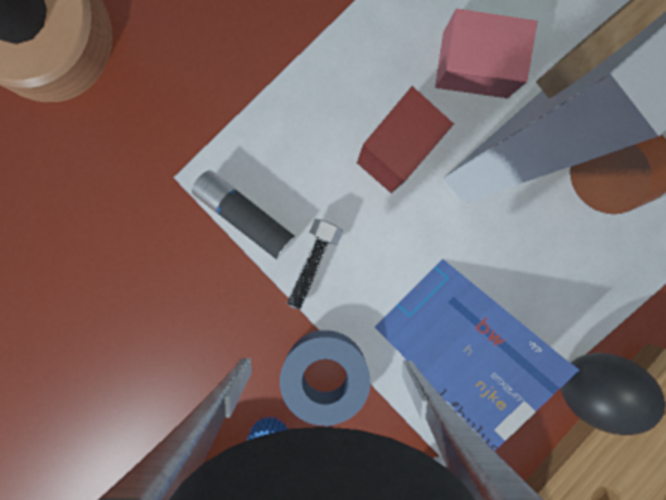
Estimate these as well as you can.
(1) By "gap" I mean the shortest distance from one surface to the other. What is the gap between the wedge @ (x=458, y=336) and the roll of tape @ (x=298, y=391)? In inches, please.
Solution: Approx. 0.7 in
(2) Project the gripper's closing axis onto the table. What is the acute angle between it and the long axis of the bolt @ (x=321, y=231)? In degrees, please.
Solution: Approx. 67°
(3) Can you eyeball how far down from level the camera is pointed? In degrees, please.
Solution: Approx. 88°
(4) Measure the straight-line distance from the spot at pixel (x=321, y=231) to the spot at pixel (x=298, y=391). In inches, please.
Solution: Approx. 4.3 in
